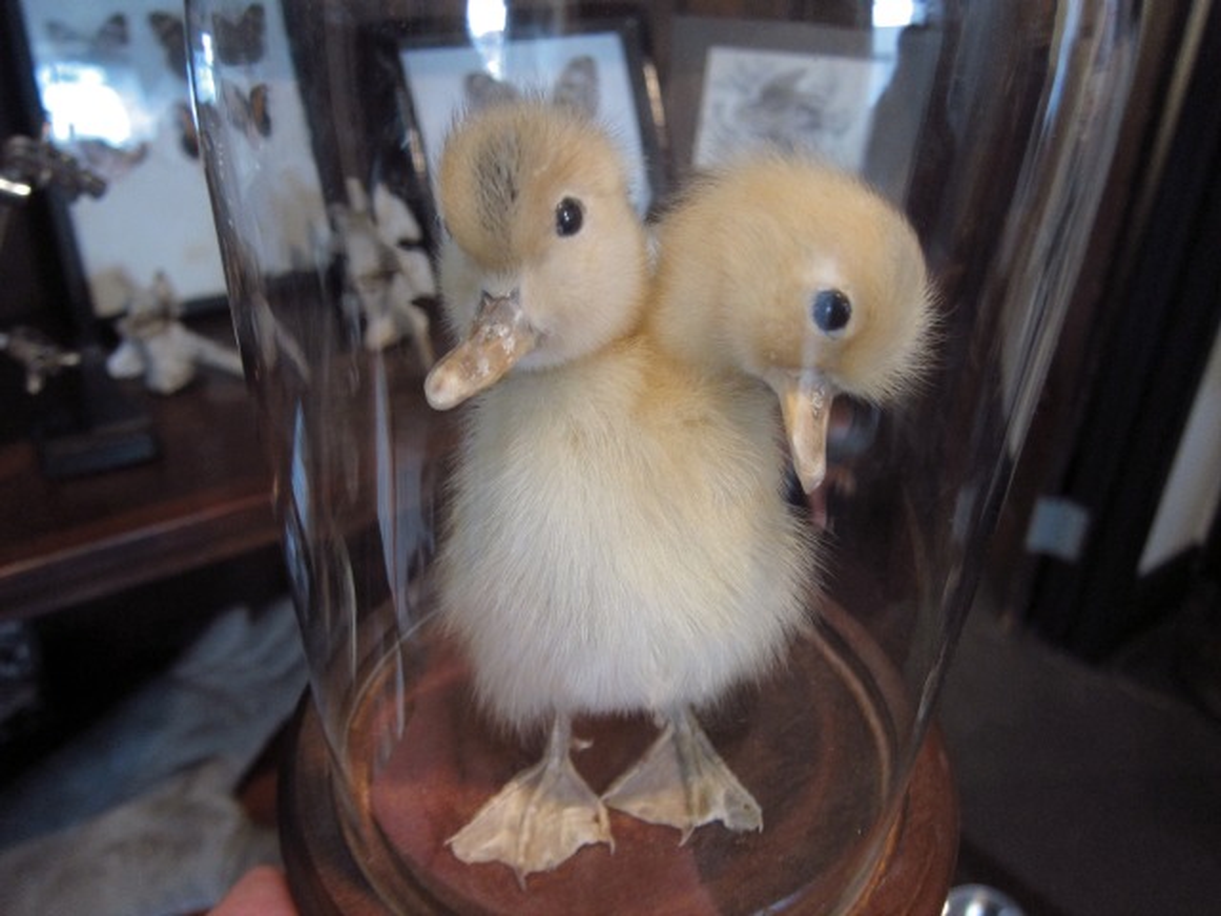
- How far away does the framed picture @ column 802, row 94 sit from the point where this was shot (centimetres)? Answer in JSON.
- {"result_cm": 106.4}
